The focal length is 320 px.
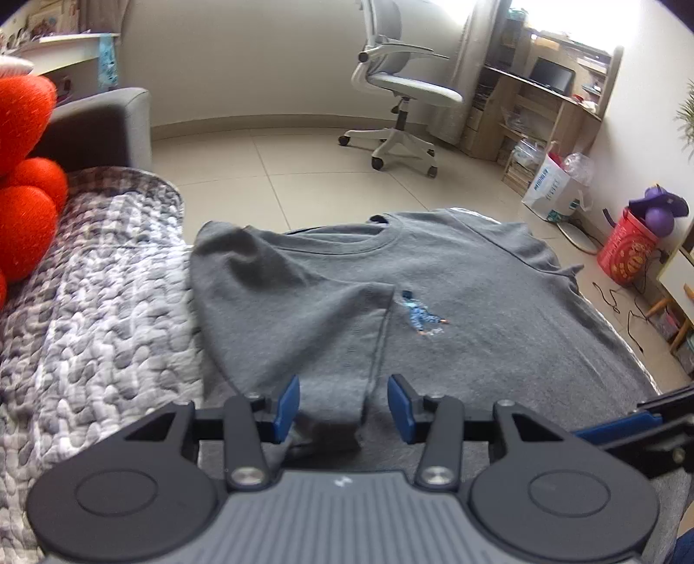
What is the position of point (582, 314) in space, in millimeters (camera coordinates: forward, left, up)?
(309, -287, -10)

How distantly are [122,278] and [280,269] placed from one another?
0.548 feet

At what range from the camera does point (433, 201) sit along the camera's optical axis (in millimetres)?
1372

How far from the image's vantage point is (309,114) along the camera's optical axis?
1.82 m

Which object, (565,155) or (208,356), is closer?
(208,356)

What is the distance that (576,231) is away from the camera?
59.00 inches

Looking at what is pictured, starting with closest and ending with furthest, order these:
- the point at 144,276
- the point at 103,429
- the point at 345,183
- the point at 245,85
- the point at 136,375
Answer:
the point at 103,429 → the point at 136,375 → the point at 144,276 → the point at 345,183 → the point at 245,85

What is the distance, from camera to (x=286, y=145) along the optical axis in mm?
1581

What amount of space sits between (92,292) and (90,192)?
252 mm

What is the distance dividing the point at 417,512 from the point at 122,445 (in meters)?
0.07

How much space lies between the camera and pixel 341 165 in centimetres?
148.5

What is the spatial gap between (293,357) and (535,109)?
237.5 centimetres

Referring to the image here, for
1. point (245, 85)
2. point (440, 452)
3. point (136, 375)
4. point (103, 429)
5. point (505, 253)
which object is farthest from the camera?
point (245, 85)

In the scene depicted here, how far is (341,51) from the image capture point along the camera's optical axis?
1557 mm

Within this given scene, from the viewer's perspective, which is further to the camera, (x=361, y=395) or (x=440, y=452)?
(x=361, y=395)

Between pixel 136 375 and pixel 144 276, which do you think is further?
pixel 144 276

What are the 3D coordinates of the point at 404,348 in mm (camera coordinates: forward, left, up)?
(243, -47, -32)

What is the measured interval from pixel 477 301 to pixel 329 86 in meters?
2.00

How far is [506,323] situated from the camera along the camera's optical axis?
280 mm

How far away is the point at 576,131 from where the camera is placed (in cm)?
135.4

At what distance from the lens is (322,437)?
0.18 m

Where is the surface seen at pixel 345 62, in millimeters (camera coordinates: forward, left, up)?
(1618, -26, 1530)

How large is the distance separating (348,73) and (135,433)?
221.5cm
